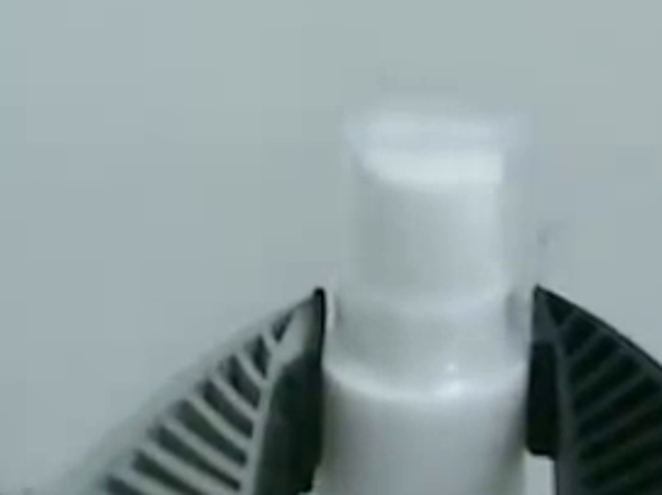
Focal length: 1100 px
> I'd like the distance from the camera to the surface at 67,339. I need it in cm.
50.5cm
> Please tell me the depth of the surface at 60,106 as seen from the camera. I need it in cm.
45.6cm
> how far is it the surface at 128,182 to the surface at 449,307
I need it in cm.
37.2cm
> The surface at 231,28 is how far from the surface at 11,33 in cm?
8.2cm
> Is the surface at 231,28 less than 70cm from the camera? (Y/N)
Y
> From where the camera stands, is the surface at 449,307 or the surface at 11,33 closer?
the surface at 449,307
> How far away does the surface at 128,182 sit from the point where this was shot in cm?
47.7cm
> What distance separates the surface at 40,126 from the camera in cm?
45.8cm
